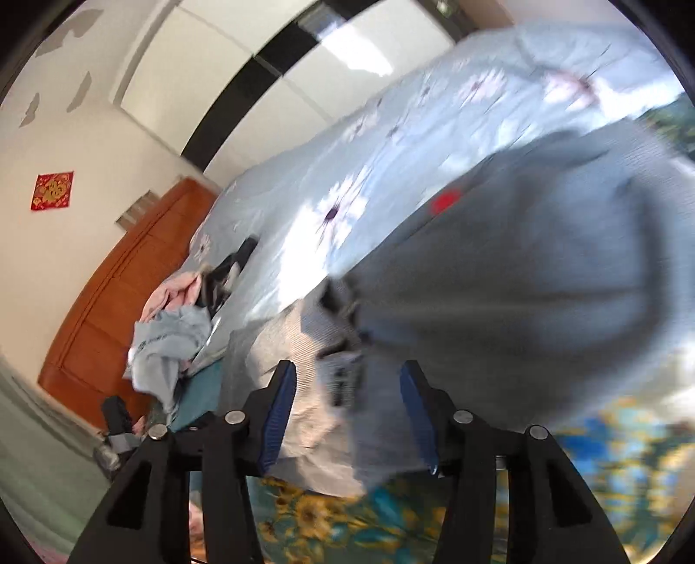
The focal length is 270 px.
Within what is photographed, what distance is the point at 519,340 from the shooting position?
11.6cm

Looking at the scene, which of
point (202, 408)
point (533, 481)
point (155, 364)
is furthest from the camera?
point (155, 364)

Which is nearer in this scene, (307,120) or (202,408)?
(202,408)

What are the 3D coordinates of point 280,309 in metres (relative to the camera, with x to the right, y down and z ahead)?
(-0.091, 0.014, 0.361)

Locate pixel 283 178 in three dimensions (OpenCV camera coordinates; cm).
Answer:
(-32.1, -62.5, 125.0)

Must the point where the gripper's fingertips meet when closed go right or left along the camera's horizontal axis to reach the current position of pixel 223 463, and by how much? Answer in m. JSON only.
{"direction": "left", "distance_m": 0.034}

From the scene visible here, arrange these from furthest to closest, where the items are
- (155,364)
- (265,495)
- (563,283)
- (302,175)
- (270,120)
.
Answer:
1. (270,120)
2. (302,175)
3. (155,364)
4. (265,495)
5. (563,283)

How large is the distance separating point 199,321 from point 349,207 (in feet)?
1.651

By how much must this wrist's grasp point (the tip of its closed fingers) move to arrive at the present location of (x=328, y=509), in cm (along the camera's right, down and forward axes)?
(-1.5, 12.5, 2.8)

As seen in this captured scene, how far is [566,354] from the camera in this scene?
4.00 inches

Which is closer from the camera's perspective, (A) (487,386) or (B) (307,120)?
(A) (487,386)

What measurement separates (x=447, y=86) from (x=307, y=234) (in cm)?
50.7

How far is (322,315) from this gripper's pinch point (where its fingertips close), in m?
0.071

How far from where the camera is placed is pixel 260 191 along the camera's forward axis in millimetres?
1251

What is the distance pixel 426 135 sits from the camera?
343 mm

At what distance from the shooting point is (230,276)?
2.365 ft

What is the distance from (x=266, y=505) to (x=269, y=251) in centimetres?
51.6

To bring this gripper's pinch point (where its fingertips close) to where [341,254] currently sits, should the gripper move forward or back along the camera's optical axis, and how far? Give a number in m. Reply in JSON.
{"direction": "forward", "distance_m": 0.186}

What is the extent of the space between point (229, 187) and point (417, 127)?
1.567 meters

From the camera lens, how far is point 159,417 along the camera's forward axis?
2.353ft

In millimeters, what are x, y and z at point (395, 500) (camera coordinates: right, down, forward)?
(30, 122, 126)

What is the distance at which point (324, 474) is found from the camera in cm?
15.7

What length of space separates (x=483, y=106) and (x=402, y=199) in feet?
0.715

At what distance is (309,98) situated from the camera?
4.628 feet

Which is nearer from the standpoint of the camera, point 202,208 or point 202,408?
point 202,408

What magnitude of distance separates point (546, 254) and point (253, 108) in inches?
80.40

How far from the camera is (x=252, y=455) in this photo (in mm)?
63
